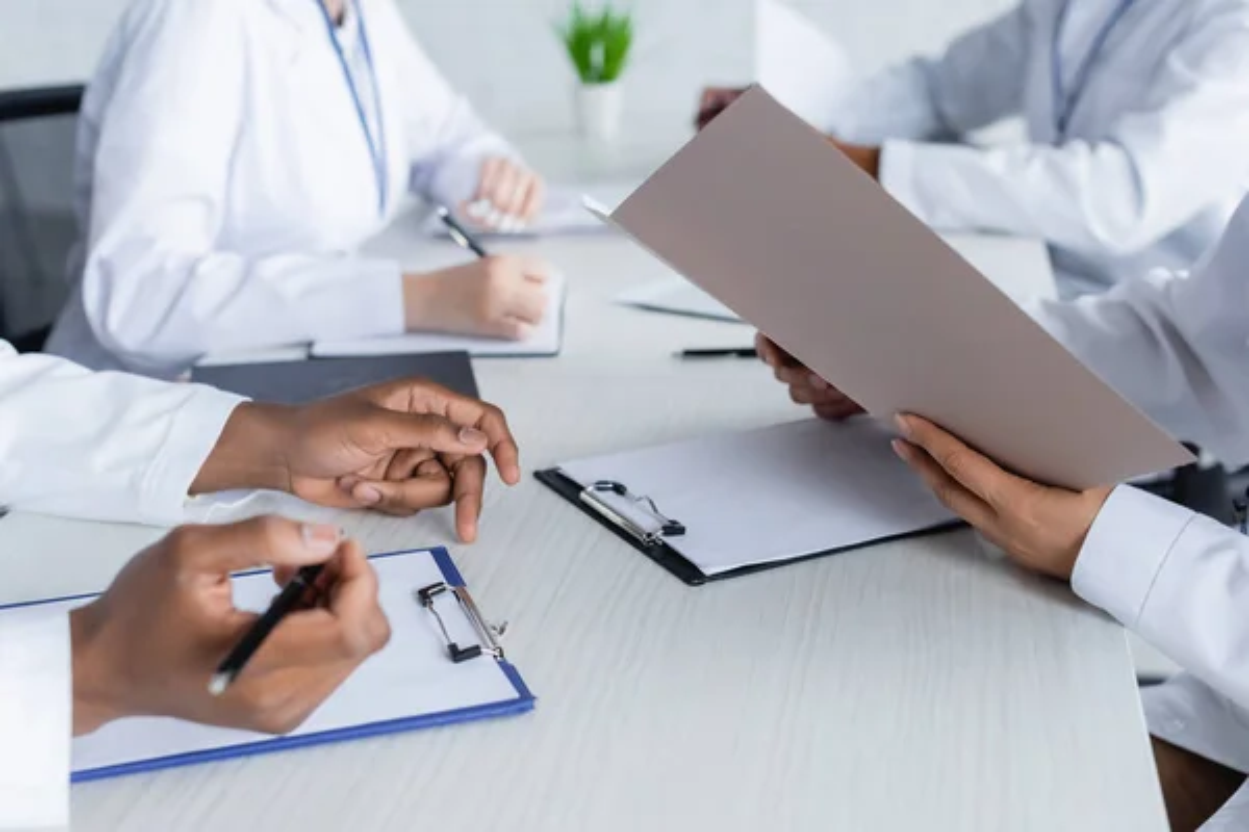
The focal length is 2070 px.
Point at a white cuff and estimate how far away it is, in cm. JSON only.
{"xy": [1127, 552], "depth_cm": 110.7}
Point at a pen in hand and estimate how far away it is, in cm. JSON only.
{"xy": [265, 627], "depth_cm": 92.5}
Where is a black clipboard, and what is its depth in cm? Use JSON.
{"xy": [679, 560], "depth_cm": 115.3}
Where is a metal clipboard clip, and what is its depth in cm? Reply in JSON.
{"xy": [625, 521], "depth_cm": 119.3}
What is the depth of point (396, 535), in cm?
119.7
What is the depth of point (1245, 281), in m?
1.322
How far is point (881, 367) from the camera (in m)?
1.146
